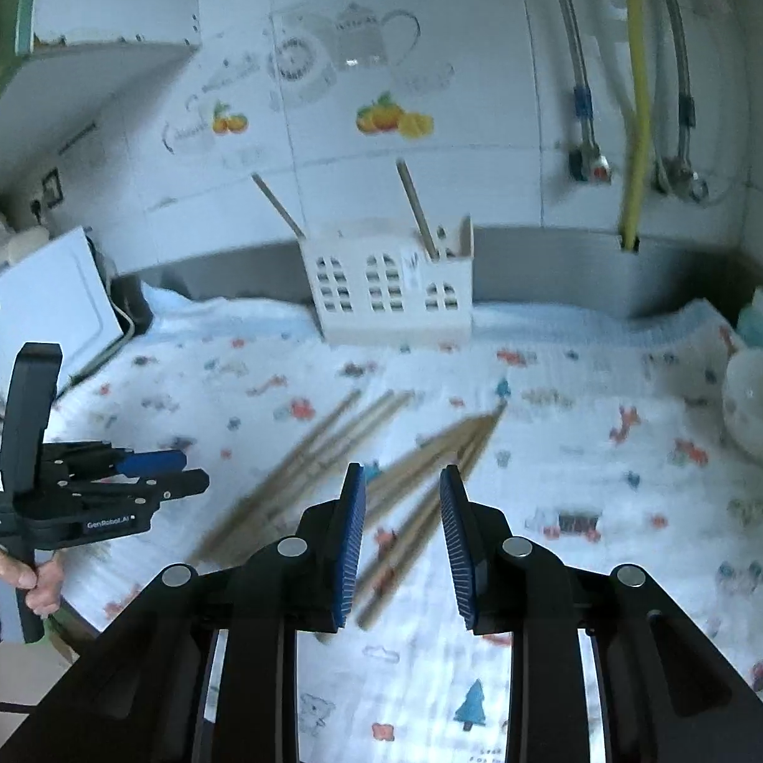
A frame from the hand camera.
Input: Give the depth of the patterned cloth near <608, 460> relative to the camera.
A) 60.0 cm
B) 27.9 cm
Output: B) 27.9 cm
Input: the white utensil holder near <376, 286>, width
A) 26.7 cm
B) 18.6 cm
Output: B) 18.6 cm
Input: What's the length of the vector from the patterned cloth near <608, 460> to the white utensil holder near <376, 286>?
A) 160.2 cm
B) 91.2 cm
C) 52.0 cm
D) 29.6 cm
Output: D) 29.6 cm
